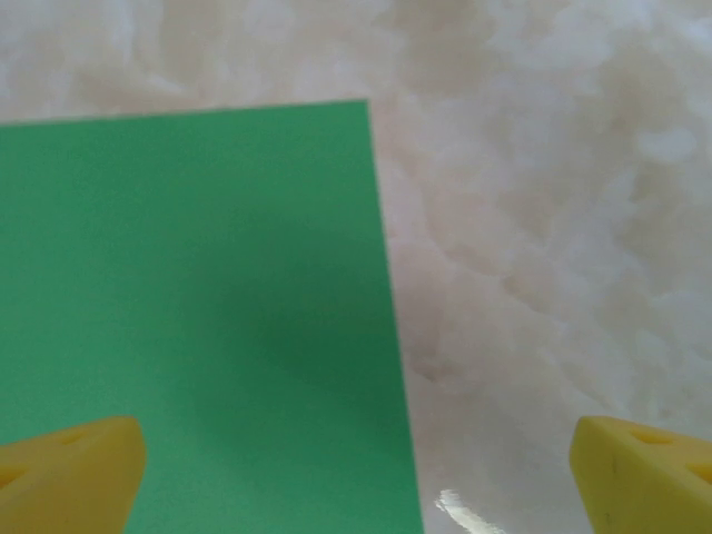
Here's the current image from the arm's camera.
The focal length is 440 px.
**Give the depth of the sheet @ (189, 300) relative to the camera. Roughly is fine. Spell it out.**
One hundred forty-two millimetres

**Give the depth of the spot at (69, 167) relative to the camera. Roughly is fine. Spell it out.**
One hundred forty-three millimetres

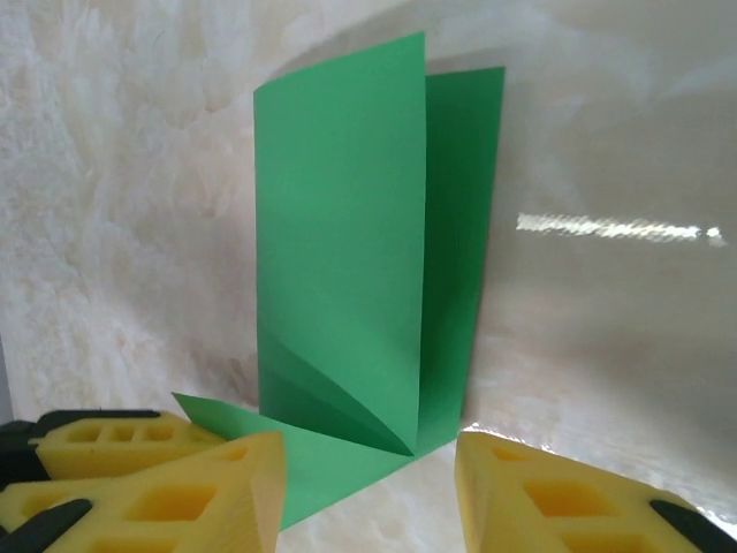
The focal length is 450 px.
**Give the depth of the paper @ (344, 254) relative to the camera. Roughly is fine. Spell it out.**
One hundred forty-three millimetres

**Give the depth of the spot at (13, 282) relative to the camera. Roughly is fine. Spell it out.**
Four hundred thirty-eight millimetres

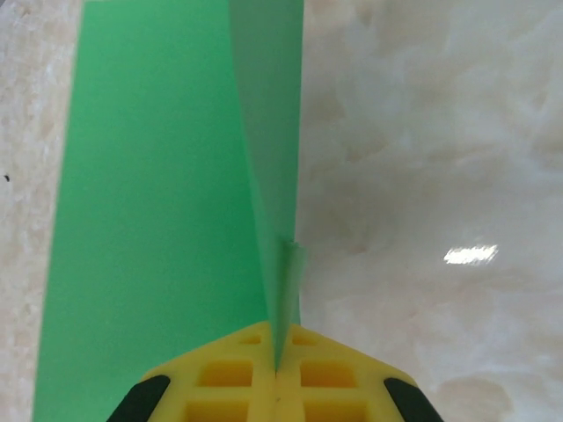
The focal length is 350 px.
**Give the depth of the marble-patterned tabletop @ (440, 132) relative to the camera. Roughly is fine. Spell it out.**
One hundred forty-four millimetres

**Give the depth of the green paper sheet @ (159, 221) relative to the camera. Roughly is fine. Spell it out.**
One hundred ninety millimetres

